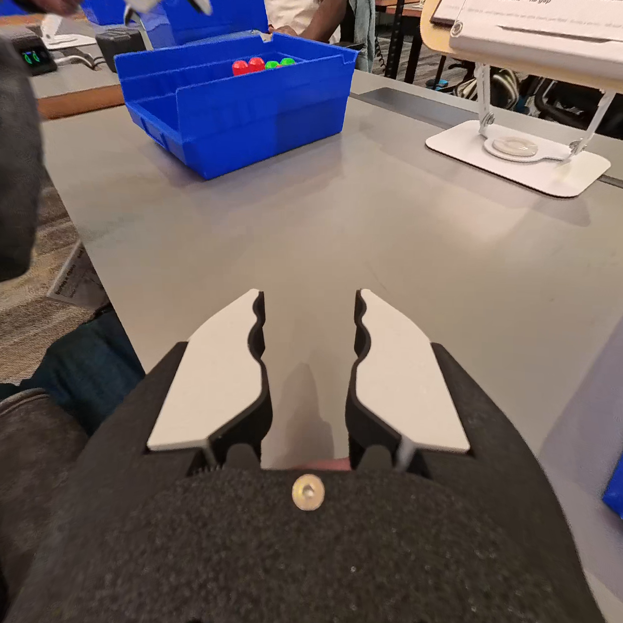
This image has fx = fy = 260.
Input: How much distance lies between pixel 468,253 and pixel 235,396, point to point?
A: 14.1 cm
B: 28.6 cm
Output: B
Input: Pixel 286,162 and pixel 61,294: which one is nearer to the camera?
A: pixel 286,162
B: pixel 61,294
Output: A
Input: Measure how much further back pixel 536,265 is relative to pixel 192,444.
A: 20.0 cm
B: 33.4 cm
Output: A
Input: What's the camera's distance to pixel 80,408?
A: 28.5 cm
B: 53.2 cm
Output: A
Input: distance from camera to pixel 235,396?
A: 4.9 cm
B: 7.2 cm
Output: B
Input: Pixel 468,253 is less than 46 cm from camera, true?
A: No
B: Yes
Output: B
Input: Work out how far pixel 192,444 is from pixel 286,162.
A: 42.4 cm
B: 22.7 cm
Output: A
Input: What is the true 3D distance from pixel 80,408 to pixel 61,294?
A: 42.7 cm
B: 85.4 cm
C: 21.4 cm
Output: A
